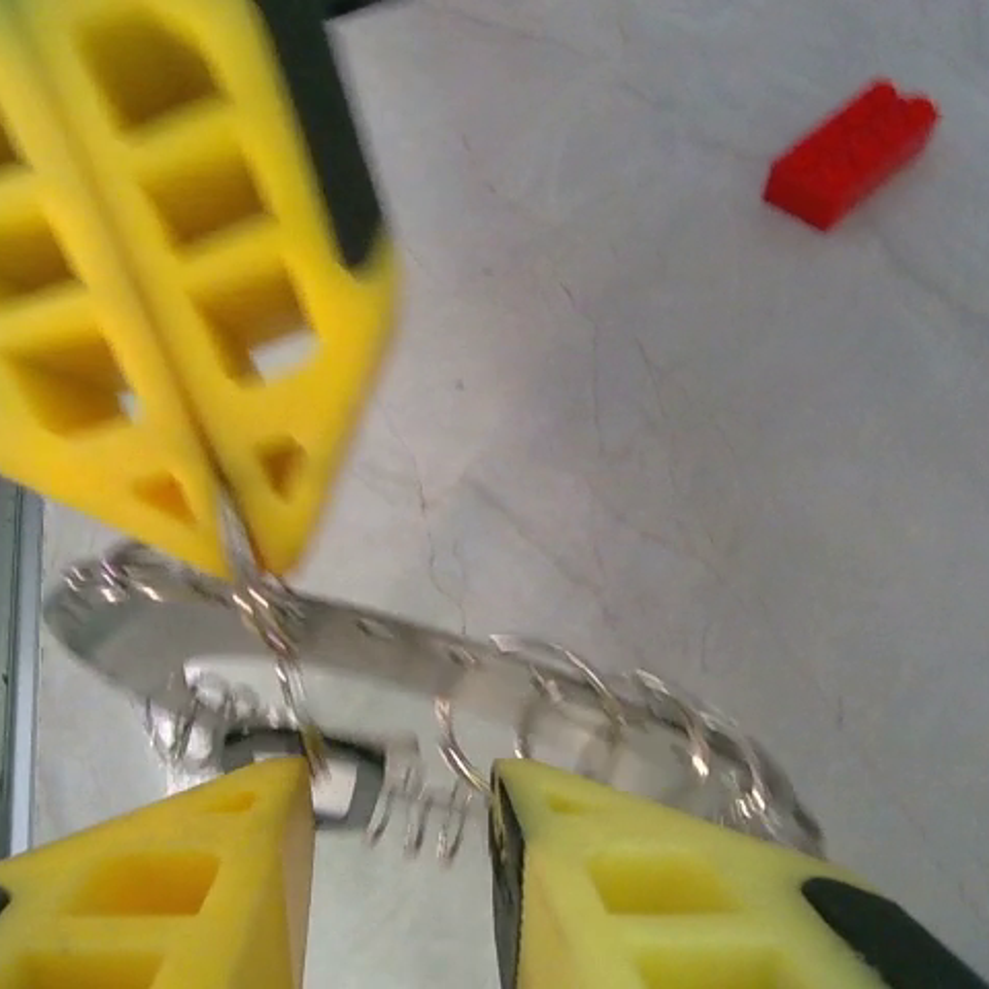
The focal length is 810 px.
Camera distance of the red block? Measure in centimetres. The camera is 31.6 cm from the red block.
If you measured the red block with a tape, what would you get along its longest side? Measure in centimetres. My estimate is 6.8 cm.
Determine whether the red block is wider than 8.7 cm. Nope.
